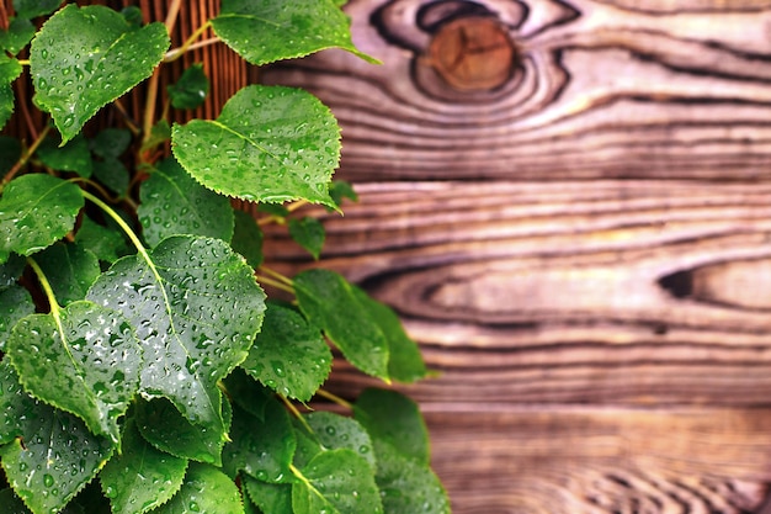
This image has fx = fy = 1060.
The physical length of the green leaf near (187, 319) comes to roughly 70 mm.
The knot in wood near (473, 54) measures 37 mm across.
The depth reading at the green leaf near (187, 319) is 374 mm.
